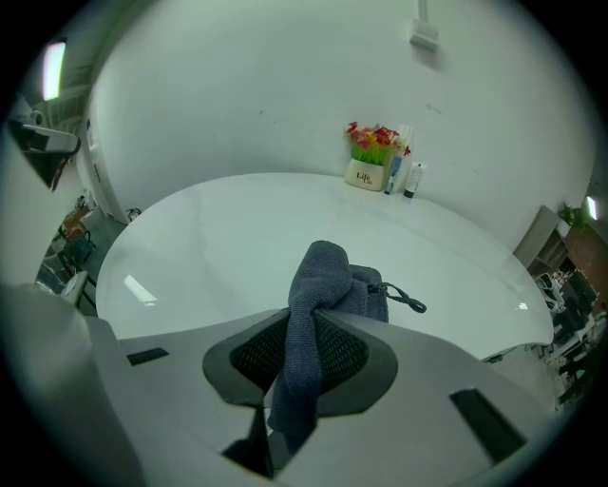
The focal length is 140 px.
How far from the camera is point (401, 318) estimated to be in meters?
0.117

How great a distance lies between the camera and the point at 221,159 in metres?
0.545

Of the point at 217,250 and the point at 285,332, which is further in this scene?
the point at 217,250

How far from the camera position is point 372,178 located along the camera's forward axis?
1.248 ft

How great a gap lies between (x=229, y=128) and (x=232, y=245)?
58.3 centimetres

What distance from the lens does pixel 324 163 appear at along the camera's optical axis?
18.58 inches

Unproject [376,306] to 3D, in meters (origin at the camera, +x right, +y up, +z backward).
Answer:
(0.065, -0.057, -0.112)

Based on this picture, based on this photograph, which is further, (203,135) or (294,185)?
(203,135)

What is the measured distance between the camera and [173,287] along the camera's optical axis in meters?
0.125

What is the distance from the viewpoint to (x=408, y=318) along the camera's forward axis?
4.57 inches

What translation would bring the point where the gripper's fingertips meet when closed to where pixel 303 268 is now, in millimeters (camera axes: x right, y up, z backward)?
(7, 29, -23)

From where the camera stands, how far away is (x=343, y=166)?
46.4 cm

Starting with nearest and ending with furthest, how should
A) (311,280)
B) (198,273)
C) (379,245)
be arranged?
(311,280) → (198,273) → (379,245)

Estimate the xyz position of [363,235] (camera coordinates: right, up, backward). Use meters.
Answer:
(0.097, 0.011, -0.221)

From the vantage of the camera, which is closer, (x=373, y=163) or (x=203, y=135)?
(x=373, y=163)

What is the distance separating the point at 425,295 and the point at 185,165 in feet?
3.420

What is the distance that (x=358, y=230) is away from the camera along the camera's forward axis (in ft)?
0.757

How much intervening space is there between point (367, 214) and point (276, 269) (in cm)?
21.9

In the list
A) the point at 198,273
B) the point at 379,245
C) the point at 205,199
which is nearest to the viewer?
the point at 198,273

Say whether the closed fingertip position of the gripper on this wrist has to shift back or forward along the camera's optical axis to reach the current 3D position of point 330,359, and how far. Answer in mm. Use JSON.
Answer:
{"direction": "back", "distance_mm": 28}

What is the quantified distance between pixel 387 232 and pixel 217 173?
29.08 inches

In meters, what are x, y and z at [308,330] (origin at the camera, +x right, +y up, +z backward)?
(0.004, -0.066, -0.097)

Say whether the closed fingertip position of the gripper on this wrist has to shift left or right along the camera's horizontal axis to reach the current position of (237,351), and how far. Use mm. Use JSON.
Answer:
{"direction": "left", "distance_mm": 24}

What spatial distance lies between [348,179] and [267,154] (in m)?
0.323

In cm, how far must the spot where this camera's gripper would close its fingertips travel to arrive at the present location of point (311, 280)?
2.7

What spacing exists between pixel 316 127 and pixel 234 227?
0.437m

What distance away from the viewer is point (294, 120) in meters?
0.406
